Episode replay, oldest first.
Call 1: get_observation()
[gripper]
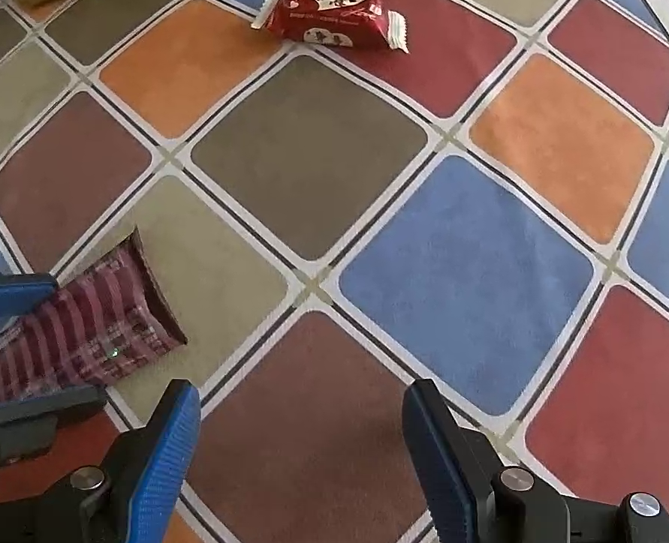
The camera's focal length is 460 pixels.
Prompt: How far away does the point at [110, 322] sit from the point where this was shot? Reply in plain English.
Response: It's 5.4in away.

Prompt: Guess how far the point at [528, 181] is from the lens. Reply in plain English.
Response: Estimated at 6.1in.

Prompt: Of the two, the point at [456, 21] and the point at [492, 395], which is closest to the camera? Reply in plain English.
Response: I'd say the point at [492, 395].

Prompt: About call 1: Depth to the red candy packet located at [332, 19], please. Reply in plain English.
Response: That's 6.4in.

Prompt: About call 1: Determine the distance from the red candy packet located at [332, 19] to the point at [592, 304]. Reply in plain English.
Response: Around 5.6in, point to point.

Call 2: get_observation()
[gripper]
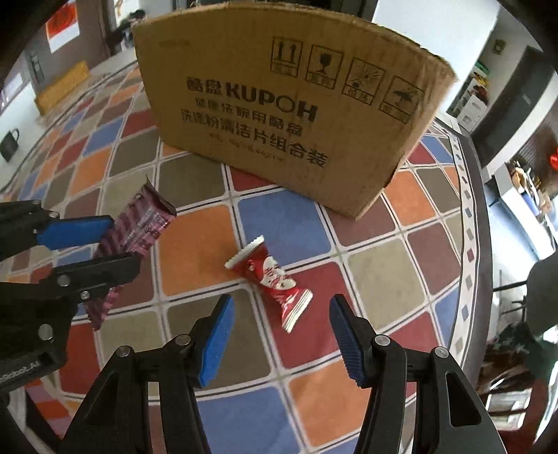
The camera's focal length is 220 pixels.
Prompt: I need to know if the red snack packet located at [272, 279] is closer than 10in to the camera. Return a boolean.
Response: True

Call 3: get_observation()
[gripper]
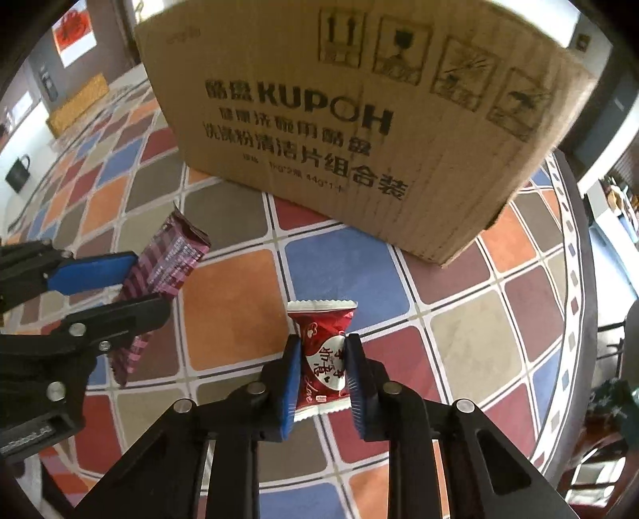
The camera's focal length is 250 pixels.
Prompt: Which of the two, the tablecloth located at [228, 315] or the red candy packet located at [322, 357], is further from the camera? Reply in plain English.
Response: The tablecloth lies farther out.

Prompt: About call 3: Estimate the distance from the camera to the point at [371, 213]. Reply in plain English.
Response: 5.4in from the camera.

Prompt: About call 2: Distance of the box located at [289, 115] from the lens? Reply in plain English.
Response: It's roughly 4.7in from the lens.

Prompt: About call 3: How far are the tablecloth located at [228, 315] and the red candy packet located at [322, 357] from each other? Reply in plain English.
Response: ~2.7in

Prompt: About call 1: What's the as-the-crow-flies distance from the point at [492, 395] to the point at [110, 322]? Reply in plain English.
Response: My estimate is 4.8in.

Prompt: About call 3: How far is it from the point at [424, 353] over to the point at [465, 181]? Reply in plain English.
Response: About 3.9in, straight-line.

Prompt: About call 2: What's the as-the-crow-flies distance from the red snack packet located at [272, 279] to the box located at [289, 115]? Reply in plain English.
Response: Straight line: 4.2in.

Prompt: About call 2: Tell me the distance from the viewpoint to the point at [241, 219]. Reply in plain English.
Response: Roughly 7.0in from the viewpoint.

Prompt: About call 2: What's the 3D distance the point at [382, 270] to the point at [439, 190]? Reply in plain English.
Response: Around 6.4in, point to point.

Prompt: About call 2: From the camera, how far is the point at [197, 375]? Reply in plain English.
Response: Somewhere near 2.4in.

